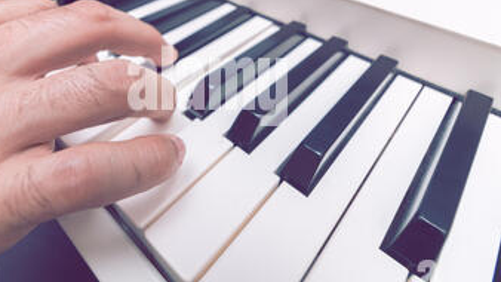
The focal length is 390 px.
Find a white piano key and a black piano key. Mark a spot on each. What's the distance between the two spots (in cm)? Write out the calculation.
White piano key: pixel (229, 186), depth ≈ 17.9 cm
Black piano key: pixel (438, 192), depth ≈ 16.4 cm
Gap across the image ≈ 8.8 cm
Depth gap = 17.9 - 16.4 = 1.5 cm
Total distance = √(gap across the image² + depth gap²) = √(8.8² + 1.5²) = 8.9 cm
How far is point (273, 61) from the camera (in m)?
0.243
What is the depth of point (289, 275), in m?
0.152
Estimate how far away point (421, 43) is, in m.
0.220
